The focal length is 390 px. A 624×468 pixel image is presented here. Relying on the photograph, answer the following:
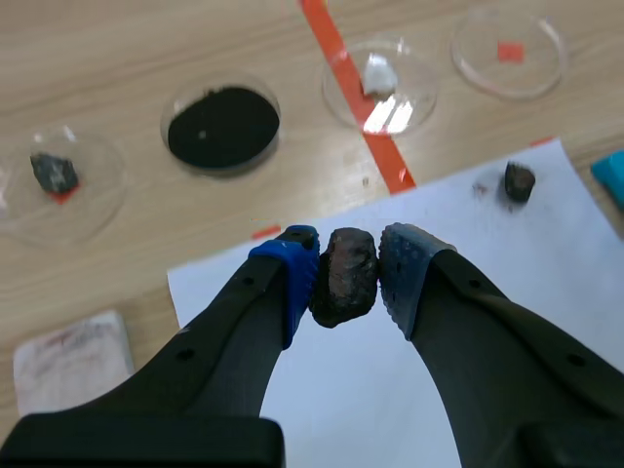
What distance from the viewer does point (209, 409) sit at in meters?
0.071

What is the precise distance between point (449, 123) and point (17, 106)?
336mm

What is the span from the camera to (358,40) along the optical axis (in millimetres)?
318

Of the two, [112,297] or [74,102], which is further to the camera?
[74,102]

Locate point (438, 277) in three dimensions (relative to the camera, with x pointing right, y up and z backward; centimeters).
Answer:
(3.5, -1.0, -10.9)

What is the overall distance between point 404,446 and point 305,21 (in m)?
0.329

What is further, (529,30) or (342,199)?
(529,30)

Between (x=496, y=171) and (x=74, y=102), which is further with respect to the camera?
(x=74, y=102)

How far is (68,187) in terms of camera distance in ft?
0.865

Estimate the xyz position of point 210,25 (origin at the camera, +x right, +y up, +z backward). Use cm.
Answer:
(-9.0, 18.4, -32.4)

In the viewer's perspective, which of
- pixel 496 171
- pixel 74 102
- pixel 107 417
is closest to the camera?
pixel 107 417

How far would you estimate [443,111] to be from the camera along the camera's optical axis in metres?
0.294

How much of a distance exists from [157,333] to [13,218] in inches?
5.38

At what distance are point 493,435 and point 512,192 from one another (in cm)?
21.0

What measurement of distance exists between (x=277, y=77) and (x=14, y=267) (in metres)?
0.232

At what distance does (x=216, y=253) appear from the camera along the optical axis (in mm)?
256

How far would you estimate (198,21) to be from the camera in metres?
0.326

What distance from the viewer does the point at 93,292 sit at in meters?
0.247

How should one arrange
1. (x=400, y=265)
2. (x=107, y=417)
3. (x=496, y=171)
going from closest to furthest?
(x=107, y=417) → (x=400, y=265) → (x=496, y=171)

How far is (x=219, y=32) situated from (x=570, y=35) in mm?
296

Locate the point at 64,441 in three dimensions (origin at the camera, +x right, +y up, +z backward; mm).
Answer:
(-32, -26, -48)

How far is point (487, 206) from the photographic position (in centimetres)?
26.6

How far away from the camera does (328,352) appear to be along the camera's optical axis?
0.766 ft
